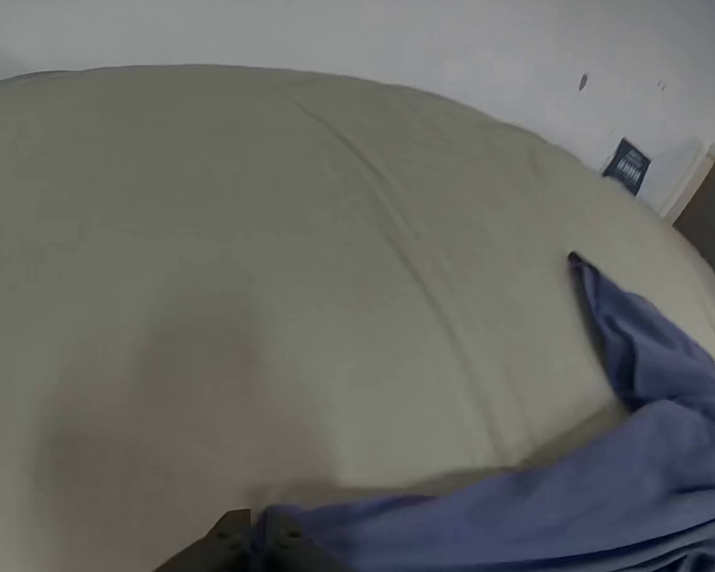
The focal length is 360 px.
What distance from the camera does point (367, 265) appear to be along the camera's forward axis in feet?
0.62

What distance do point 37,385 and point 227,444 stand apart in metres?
0.08

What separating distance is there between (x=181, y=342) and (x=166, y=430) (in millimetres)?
37

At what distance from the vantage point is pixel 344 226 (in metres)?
0.21

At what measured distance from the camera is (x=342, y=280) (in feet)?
0.58

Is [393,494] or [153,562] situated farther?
[393,494]

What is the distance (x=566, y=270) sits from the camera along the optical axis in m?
0.28

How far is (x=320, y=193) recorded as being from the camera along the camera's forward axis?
22.6 cm

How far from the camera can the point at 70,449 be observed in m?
0.08

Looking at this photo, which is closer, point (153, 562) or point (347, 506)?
point (153, 562)

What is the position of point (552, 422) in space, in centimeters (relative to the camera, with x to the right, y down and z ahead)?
(10.4, 6.2, 16.4)

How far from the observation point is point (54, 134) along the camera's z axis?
0.22m

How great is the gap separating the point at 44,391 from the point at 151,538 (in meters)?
0.07

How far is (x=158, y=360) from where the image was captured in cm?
11.7

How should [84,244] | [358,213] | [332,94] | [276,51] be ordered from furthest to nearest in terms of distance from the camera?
[276,51] → [332,94] → [358,213] → [84,244]

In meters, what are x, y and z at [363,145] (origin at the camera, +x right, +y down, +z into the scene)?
(0.010, -0.123, 0.306)

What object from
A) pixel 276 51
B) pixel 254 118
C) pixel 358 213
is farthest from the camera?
pixel 276 51

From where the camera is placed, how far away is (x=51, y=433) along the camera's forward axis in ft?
0.27

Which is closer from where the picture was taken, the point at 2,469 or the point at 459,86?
the point at 2,469

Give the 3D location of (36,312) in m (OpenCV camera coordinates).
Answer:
(-0.133, 0.004, 0.110)

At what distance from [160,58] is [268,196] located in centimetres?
54.6

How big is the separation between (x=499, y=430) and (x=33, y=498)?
18.7cm
